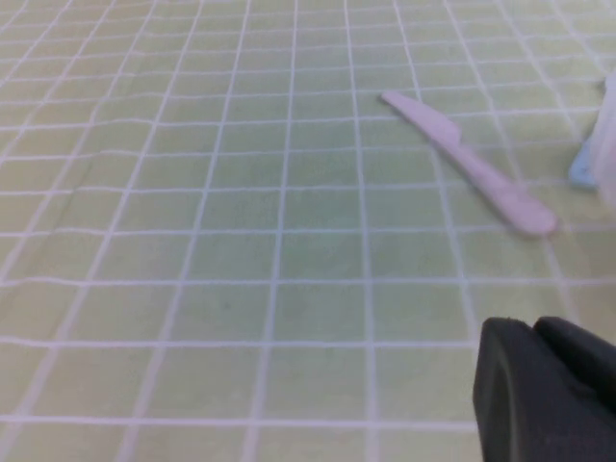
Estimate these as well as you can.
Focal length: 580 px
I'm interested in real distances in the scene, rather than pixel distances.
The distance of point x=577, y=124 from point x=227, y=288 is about 26.1 cm.
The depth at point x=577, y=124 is 39.3 cm.
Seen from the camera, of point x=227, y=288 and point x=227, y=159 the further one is point x=227, y=159.
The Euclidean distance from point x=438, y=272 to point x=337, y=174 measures 9.9 cm.
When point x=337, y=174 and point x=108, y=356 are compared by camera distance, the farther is point x=337, y=174.
